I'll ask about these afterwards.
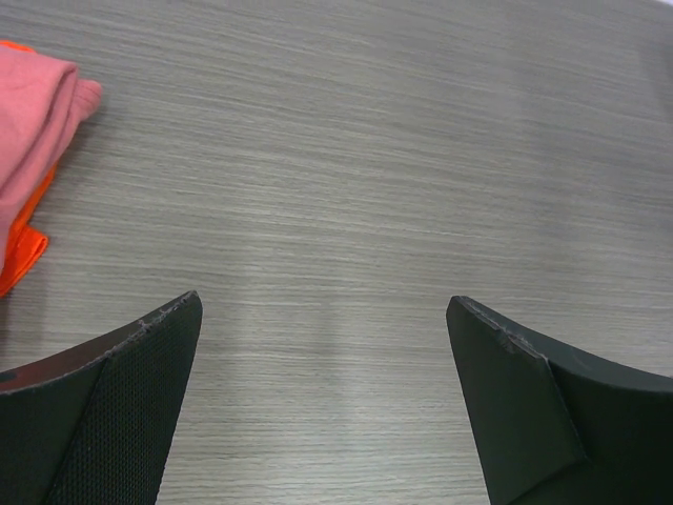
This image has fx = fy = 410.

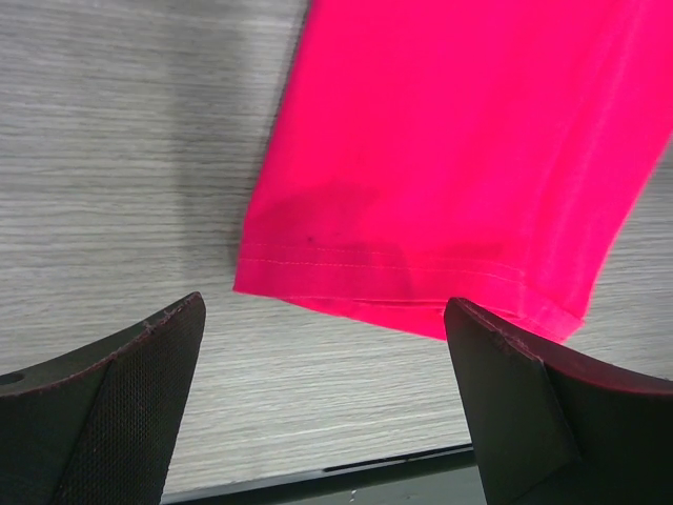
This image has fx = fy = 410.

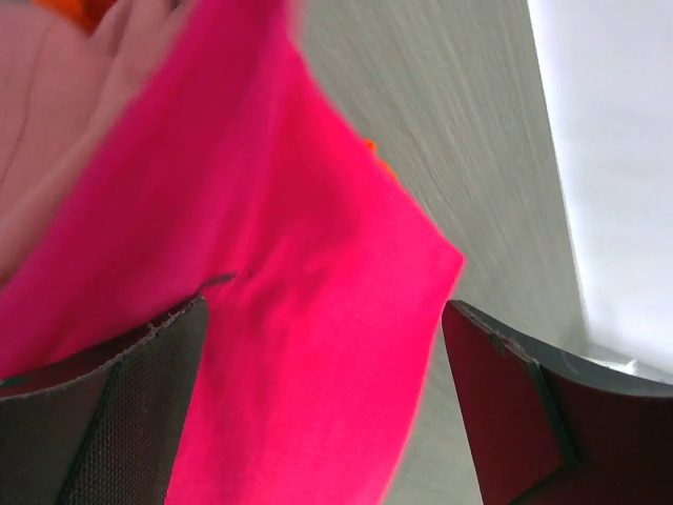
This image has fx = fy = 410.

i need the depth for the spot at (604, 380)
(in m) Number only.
0.073
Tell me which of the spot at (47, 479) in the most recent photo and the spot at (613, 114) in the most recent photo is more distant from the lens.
spot at (613, 114) in the most recent photo
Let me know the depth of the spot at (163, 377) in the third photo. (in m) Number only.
0.107
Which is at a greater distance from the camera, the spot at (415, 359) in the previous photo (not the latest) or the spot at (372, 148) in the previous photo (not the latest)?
spot at (415, 359) in the previous photo (not the latest)
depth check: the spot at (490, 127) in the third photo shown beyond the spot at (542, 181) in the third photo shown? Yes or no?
no
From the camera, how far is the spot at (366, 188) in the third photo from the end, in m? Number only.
0.339
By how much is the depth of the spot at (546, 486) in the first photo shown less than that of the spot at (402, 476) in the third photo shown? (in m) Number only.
0.388
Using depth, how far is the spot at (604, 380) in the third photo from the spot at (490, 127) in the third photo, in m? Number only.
0.368
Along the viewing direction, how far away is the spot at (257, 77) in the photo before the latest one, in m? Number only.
0.156
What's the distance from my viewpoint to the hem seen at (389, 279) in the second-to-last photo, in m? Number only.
0.193
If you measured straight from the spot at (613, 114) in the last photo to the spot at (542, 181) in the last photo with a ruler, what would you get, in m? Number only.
0.103
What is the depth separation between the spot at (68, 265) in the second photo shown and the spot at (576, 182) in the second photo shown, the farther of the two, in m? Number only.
0.047
